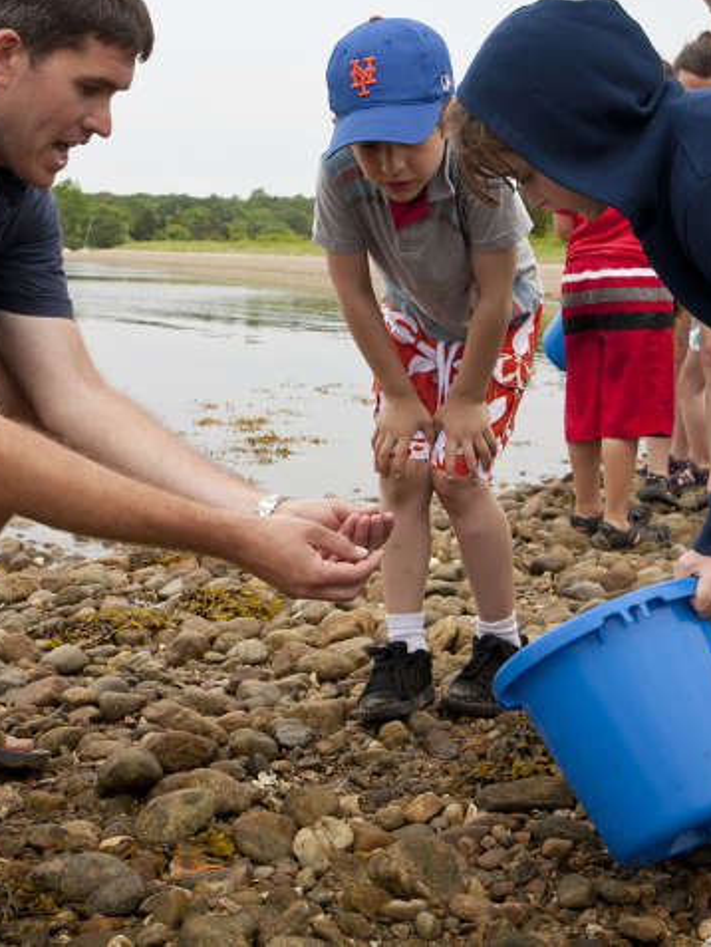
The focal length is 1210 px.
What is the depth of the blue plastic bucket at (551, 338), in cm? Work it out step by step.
Edge pixels: (559, 311), (562, 371)
Physical size: about 28.7 cm
Apparent size = sqrt((562 - 559)^2 + (371 - 311)^2) = 60 px
Distance = focal length * physical size / apparent size = 1210 * 28.7 / 60 = 578.8 cm
